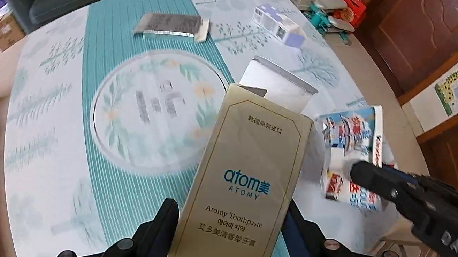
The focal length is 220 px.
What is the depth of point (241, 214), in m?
0.093
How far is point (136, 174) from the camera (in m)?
0.240
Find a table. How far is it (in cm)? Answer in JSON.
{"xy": [52, 157], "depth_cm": 22.6}
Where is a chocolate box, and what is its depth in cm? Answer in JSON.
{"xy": [352, 143], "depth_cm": 13.7}
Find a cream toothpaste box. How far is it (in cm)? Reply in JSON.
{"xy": [244, 189], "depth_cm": 9.4}
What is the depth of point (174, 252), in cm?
8.7
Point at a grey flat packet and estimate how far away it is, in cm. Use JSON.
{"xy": [170, 25], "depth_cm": 30.0}
